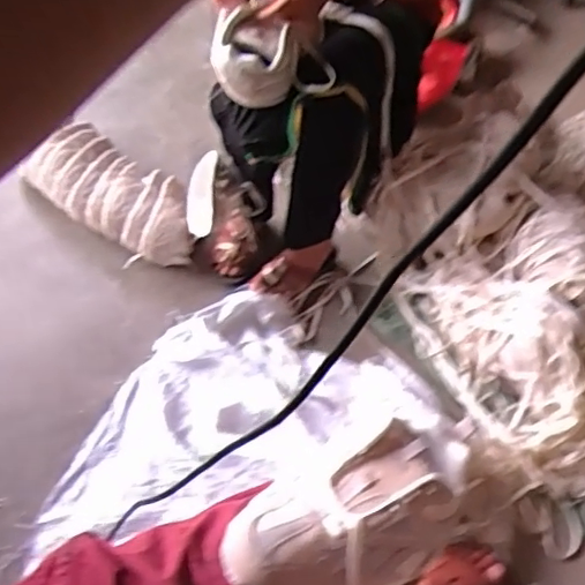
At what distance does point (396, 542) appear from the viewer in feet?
1.862

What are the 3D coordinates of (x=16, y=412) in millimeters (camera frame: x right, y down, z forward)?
(-453, 197, 1076)

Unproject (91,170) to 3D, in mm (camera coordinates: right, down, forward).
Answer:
(-383, -233, 1246)

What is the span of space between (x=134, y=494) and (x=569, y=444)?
722 millimetres

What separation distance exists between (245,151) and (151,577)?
728mm

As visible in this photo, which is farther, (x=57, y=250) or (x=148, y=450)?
(x=57, y=250)

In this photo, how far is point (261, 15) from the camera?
925 mm

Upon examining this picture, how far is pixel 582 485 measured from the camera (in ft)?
3.632

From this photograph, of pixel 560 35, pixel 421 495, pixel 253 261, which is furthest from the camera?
pixel 560 35

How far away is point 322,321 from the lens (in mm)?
1310

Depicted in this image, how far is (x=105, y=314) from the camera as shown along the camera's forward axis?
120.7 centimetres

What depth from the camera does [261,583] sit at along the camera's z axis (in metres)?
0.541

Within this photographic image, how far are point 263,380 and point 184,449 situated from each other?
0.183 m

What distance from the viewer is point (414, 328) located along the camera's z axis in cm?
125.5

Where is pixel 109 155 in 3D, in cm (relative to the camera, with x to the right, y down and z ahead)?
(-36.2, -27.1, 128.9)

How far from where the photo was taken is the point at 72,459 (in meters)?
1.045

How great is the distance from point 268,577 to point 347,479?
0.107m

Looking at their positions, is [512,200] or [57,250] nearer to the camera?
[512,200]

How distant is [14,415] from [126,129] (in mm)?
670

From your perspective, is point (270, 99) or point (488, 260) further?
point (488, 260)

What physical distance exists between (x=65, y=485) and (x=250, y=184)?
603 mm

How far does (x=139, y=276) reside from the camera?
50.46 inches

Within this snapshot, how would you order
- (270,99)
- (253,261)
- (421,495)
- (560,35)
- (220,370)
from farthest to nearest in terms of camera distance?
1. (560,35)
2. (253,261)
3. (220,370)
4. (270,99)
5. (421,495)
